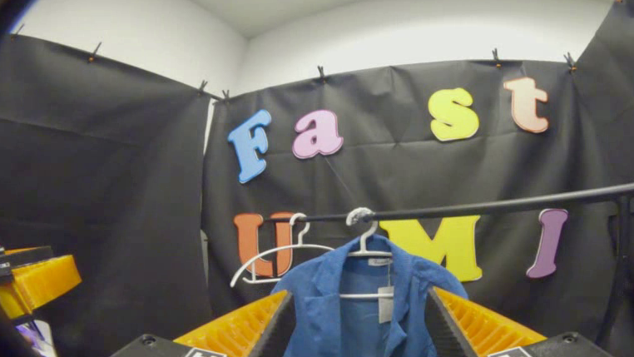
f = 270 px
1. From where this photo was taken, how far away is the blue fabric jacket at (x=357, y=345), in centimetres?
The camera is 43.9 centimetres from the blue fabric jacket at (x=357, y=345).
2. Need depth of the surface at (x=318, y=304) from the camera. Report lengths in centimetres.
Approximately 43.4 centimetres.
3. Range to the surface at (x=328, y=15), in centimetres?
Around 193.4 centimetres.
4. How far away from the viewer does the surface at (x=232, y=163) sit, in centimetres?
I'd say 124.7 centimetres.
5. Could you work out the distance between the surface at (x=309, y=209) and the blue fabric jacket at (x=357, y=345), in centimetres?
Looks like 65.3 centimetres.
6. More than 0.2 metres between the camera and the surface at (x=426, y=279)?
Yep.
